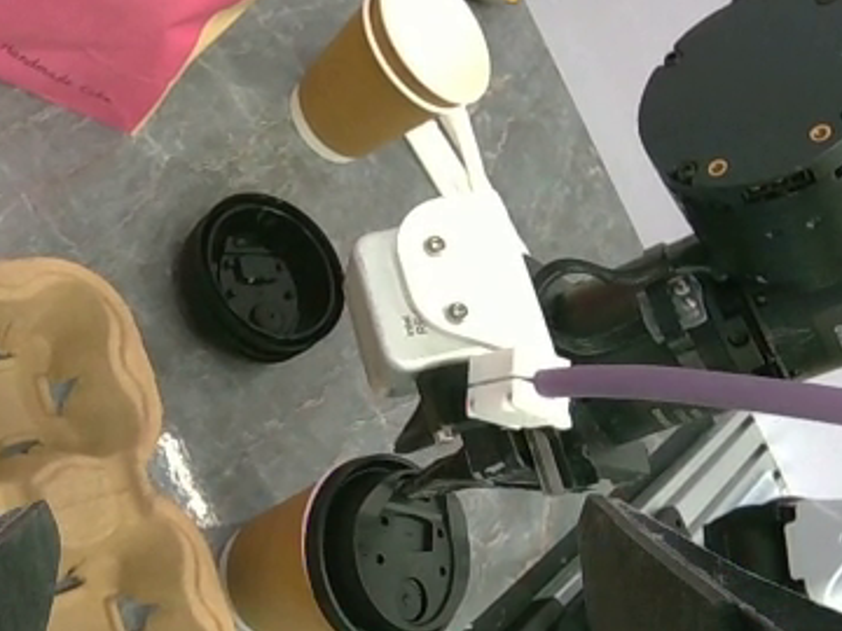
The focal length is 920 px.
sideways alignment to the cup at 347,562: right: 1.1 centimeters
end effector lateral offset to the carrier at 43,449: left: 12.5 centimeters
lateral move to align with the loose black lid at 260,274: left: 3.3 centimeters
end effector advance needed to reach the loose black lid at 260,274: 29.4 centimeters
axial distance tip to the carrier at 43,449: 16.7 centimeters
